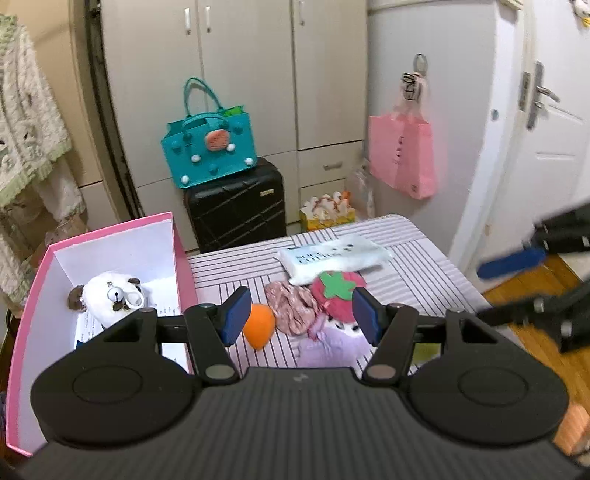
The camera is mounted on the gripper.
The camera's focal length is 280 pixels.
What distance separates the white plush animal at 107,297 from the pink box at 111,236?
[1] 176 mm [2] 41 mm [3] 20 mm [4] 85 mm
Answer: [4]
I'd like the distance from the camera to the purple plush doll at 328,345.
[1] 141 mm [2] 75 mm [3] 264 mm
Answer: [3]
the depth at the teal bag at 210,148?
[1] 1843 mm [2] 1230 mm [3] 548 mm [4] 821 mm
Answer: [4]
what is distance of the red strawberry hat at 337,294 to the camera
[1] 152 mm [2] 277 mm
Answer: [2]
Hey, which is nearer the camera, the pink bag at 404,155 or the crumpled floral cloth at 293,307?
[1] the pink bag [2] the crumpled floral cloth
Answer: [2]
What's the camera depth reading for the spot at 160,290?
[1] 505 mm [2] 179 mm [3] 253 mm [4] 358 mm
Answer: [4]
